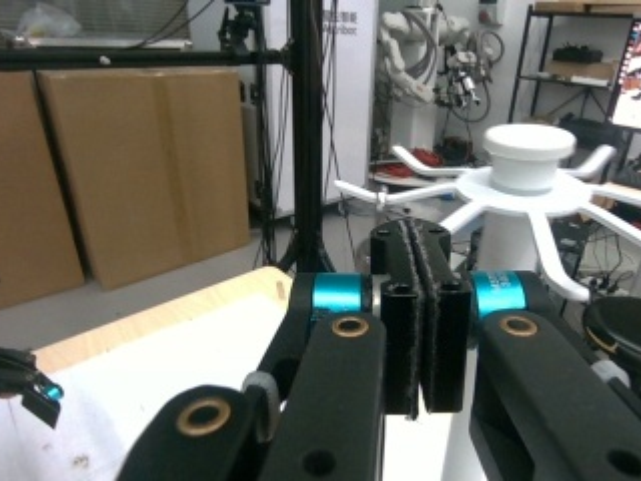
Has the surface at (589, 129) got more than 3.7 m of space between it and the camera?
no
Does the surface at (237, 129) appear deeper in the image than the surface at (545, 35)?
no
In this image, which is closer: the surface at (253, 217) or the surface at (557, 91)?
the surface at (253, 217)
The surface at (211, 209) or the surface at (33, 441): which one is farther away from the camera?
the surface at (211, 209)
